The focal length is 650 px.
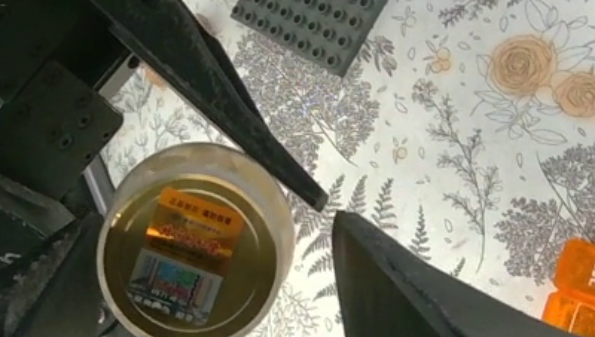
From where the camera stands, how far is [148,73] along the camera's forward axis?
0.60 metres

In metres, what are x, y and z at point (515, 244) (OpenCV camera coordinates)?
(0.128, 0.045, 0.402)

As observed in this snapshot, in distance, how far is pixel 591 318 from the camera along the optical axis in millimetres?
352

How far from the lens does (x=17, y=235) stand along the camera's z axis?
170 mm

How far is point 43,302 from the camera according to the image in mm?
93

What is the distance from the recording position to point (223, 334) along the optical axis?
13.9cm

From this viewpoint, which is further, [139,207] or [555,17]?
[555,17]

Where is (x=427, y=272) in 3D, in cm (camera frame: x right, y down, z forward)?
(2.0, 1.6, 10.6)

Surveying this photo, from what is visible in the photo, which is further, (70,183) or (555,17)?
(555,17)

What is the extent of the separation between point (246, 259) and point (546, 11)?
340 mm

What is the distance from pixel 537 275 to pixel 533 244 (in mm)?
18

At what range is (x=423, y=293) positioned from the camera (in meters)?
0.10

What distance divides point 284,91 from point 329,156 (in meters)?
0.07

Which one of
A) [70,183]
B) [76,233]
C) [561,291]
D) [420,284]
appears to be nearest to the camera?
[420,284]

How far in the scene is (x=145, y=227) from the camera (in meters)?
0.14

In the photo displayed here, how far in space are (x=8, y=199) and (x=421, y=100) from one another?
0.33 metres

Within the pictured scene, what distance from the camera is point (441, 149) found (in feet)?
1.43

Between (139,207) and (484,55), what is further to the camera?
(484,55)

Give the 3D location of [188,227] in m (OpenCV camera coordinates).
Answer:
(-0.024, 0.013, 0.137)

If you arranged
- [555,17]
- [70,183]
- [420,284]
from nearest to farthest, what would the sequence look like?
[420,284] < [70,183] < [555,17]

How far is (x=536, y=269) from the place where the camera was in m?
0.39

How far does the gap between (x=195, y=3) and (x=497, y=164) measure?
0.32 metres

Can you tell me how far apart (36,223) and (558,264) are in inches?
11.34
